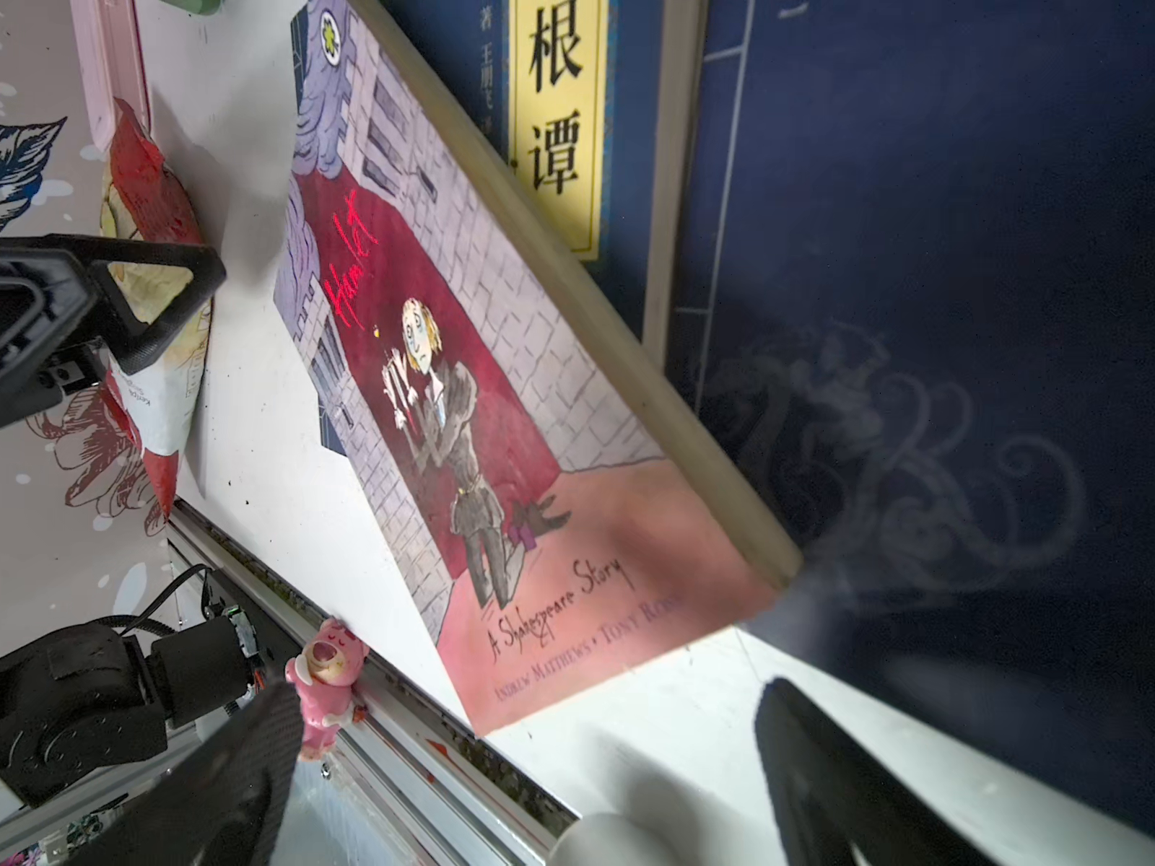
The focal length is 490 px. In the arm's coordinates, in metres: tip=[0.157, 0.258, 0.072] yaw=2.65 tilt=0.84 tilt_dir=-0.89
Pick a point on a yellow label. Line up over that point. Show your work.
Yellow label: pixel (559, 31)
Going straight down, the gripper lands at: (620, 633)
Gap right in the picture ≈ -0.026 m
Gap up in the picture ≈ 0.130 m
Picture right, in the arm's axes = (cos(yaw), sin(yaw)) = (cos(2.65), sin(2.65)) = (-0.882, 0.472)
Picture up, in the arm's axes = (-sin(yaw), cos(yaw)) = (-0.472, -0.882)
Move = gap right · picture right + gap up · picture up = -0.026 · (-0.882, 0.472) + 0.130 · (-0.472, -0.882) = (-0.038, -0.127) m
Target = tip + move = (0.157, 0.258) + (-0.038, -0.127) = (0.119, 0.131) m
Length of the move = √((-0.038)² + (-0.127)²) = 0.133 m
Lined up before the move (within 0.02 m)? 0.133 ≥ 0.02, so no
